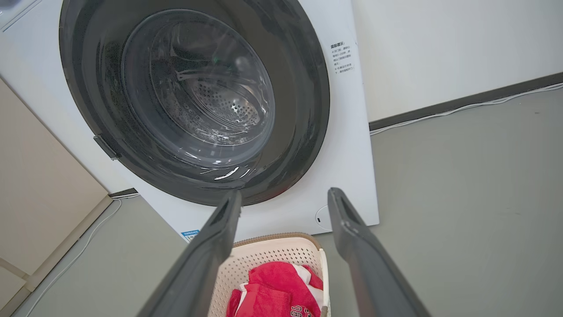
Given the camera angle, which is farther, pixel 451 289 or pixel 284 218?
pixel 284 218

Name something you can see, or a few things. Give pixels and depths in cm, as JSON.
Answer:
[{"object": "basket", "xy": [272, 252], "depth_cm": 55.2}]

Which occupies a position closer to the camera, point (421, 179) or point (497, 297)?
point (497, 297)

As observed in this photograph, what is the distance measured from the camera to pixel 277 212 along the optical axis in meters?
0.602

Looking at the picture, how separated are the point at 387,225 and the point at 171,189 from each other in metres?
0.589

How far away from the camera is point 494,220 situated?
1.708 feet

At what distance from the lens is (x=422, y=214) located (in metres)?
0.609

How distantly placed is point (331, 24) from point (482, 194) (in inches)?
24.26

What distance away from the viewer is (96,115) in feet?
1.479

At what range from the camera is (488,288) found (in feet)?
1.372

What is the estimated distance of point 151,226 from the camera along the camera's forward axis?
1.062 m

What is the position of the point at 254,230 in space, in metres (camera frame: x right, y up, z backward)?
(-0.083, -0.161, -0.640)

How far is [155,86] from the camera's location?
47.5 cm

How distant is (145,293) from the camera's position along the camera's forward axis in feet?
2.383

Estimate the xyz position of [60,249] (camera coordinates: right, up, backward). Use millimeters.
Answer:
(-1325, -440, -1242)

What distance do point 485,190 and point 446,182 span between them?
9.9 cm

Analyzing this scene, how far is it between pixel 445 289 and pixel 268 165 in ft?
1.507

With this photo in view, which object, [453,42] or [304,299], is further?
[453,42]
